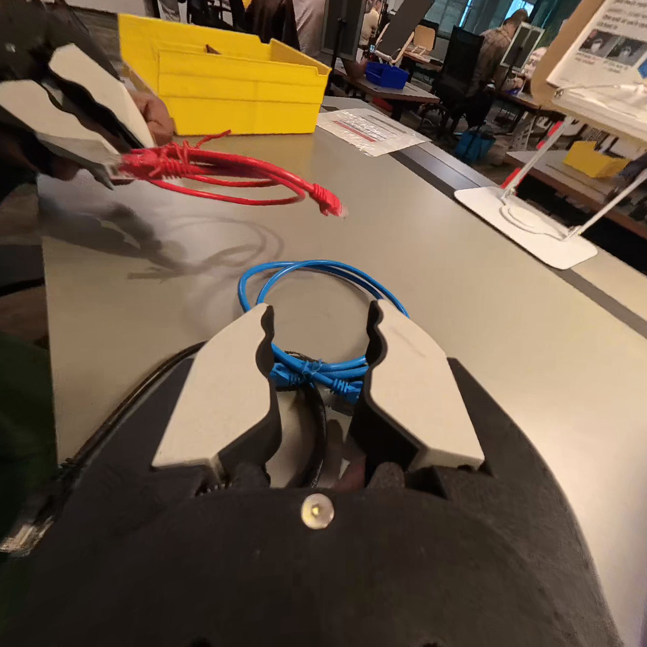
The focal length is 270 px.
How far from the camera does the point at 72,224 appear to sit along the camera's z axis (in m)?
0.267

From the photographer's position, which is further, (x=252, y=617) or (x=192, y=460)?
(x=192, y=460)

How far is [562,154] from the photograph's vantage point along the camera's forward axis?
169.1 cm

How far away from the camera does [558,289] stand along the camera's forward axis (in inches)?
14.68

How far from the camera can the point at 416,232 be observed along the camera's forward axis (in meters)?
0.392

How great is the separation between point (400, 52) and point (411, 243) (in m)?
2.872

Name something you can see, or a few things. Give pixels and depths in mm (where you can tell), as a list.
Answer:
- red cord (227, 168)
- yellow bin (238, 91): 424 mm
- coiled blue cord (315, 266)

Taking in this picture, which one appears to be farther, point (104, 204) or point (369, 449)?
point (104, 204)

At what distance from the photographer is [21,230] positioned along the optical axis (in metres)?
1.350

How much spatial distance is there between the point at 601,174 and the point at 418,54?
12.928 ft

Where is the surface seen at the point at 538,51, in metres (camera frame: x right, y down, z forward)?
(2.593, -3.288, 3.276)

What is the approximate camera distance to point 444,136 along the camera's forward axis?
153.14 inches

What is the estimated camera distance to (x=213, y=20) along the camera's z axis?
296.9cm

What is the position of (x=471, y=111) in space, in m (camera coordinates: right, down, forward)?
(1.861, -2.666, 3.412)

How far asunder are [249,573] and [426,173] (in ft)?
2.113

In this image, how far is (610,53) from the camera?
1.260 ft

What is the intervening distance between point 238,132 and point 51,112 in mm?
357

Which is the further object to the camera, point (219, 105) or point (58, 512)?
point (219, 105)
